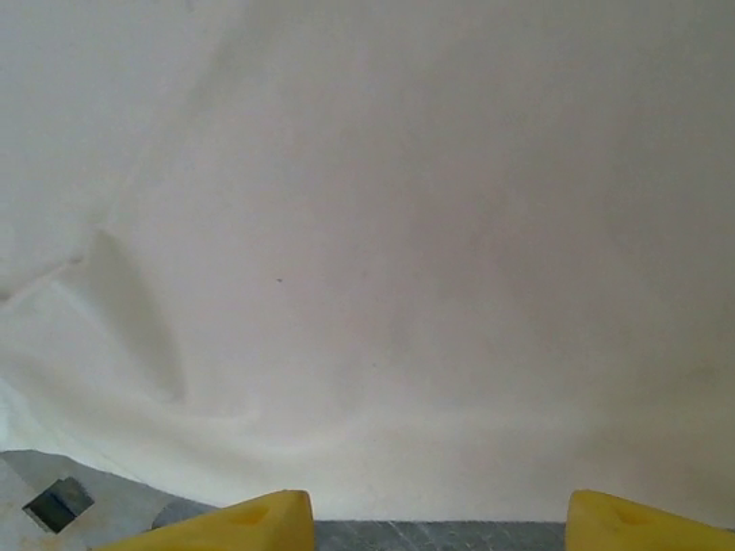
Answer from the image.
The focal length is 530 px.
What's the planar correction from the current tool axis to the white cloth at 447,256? right by 0.1 cm, up by 3.9 cm
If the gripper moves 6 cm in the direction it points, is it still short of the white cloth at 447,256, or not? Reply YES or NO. NO
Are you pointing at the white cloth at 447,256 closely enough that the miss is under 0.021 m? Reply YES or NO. NO
